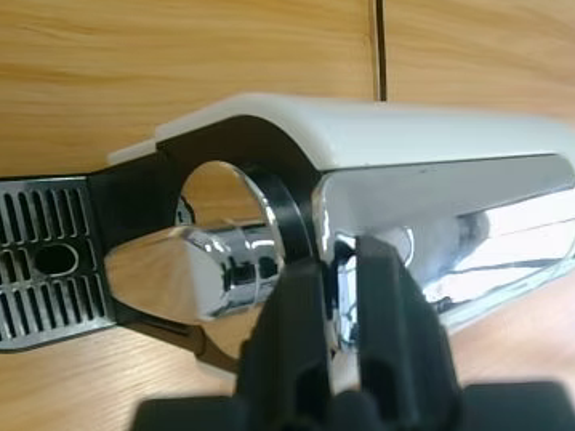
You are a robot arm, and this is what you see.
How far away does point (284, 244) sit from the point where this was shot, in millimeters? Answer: Roughly 137 mm.
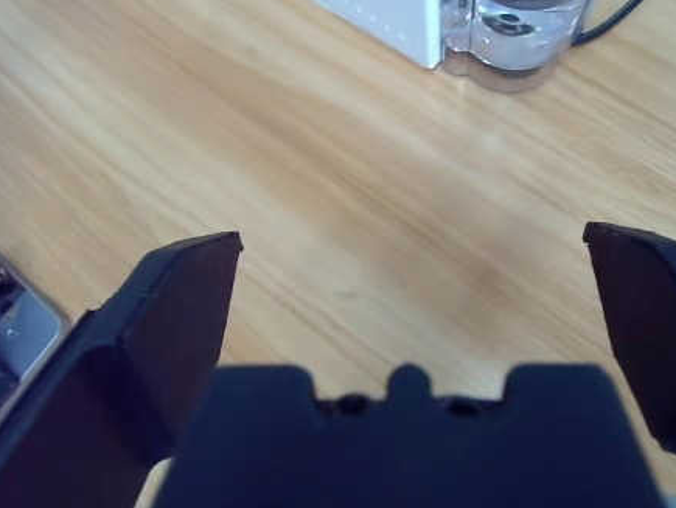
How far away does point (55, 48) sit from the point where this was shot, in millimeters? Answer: Roughly 374 mm.
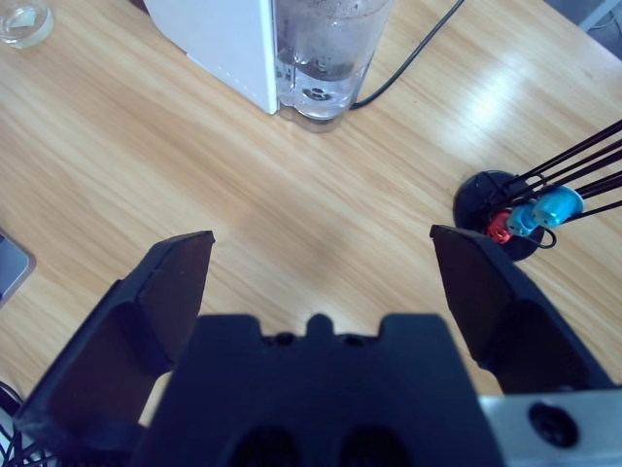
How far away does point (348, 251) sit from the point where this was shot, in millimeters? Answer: Roughly 314 mm.
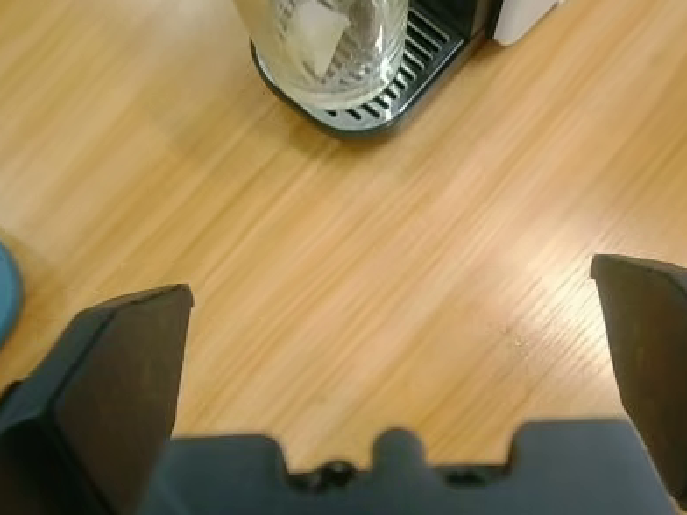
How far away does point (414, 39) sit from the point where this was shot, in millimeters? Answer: Roughly 251 mm.
